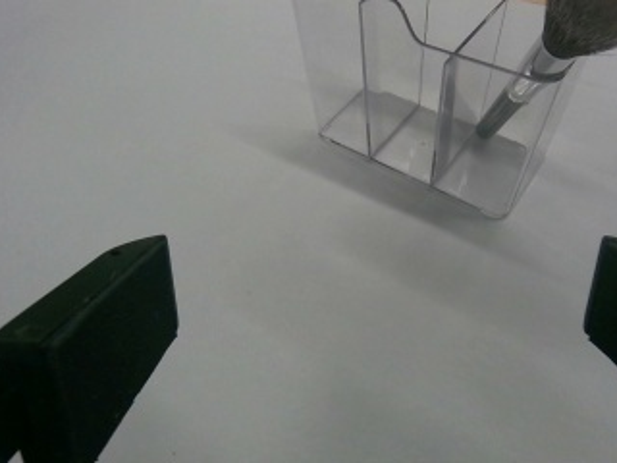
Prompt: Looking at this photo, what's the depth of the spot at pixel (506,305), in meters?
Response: 0.189 m

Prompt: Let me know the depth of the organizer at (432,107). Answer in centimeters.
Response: 18.5 cm

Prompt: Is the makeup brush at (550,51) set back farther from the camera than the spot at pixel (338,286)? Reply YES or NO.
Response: NO

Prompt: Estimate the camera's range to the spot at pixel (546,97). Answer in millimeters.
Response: 148 mm

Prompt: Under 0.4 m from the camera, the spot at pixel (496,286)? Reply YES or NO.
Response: YES

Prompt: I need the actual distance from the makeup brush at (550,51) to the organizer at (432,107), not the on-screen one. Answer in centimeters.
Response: 6.2 cm

